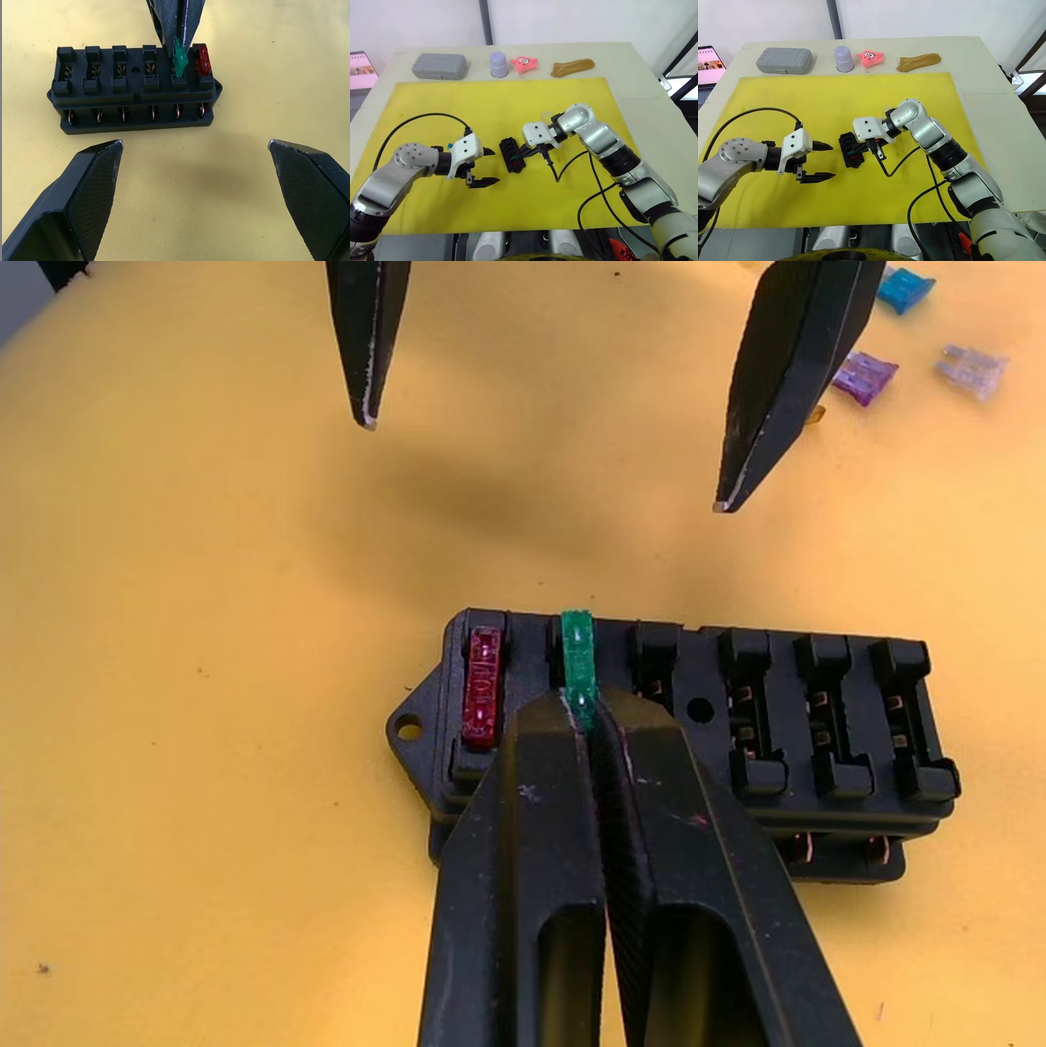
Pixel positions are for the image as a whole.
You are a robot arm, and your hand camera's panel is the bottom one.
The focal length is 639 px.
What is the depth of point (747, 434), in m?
0.123
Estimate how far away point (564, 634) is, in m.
0.115
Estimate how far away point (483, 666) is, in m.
0.114
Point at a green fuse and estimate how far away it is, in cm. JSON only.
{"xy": [575, 649], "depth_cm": 11.2}
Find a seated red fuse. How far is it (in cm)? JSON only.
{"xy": [483, 686], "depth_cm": 11.2}
